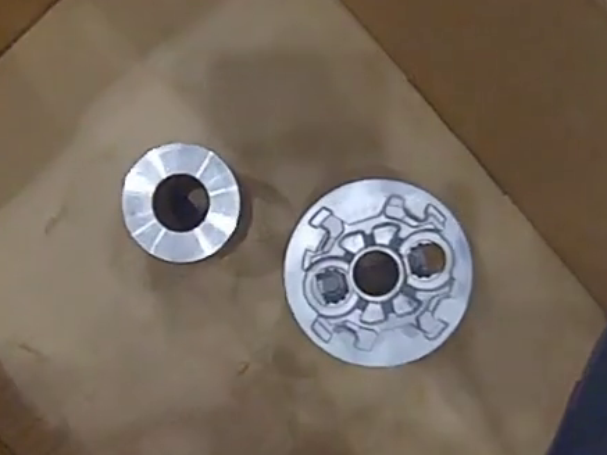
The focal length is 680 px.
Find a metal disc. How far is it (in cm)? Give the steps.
Pixel: (378, 264)
Edges: (284, 273), (471, 273)
Size in the image = 471 − 284 = 187 px
Physical size ≈ 6.1 cm
Distance = focal length × physical size / size in the image = 680 × 6.1 / 187 = 22.2 cm
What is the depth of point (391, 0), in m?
0.217
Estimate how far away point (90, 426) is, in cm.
27.5
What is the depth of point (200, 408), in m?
0.273
